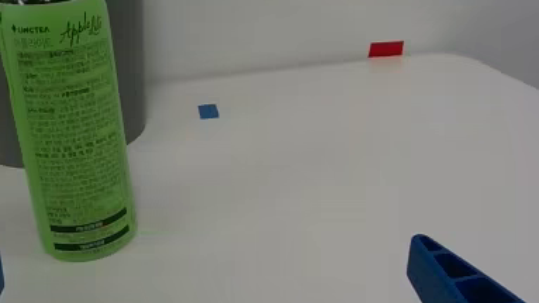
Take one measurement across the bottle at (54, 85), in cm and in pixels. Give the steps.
True size ≈ 6.0 cm
Opposite edges: (10, 92), (116, 77)
Size in the image = √((116 - 10)² + (92 - 77)²) = 107 px
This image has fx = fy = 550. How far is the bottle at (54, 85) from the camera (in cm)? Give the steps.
Distance = focal length × true size / size in the image = 550 × 6.0 / 107 = 30.8 cm
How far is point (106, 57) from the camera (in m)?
0.315
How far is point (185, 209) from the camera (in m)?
0.396
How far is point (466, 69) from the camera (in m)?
0.627
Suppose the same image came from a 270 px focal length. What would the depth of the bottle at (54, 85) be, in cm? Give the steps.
Distance = focal length × true size / size in the image = 270 × 6.0 / 107 = 15.1 cm
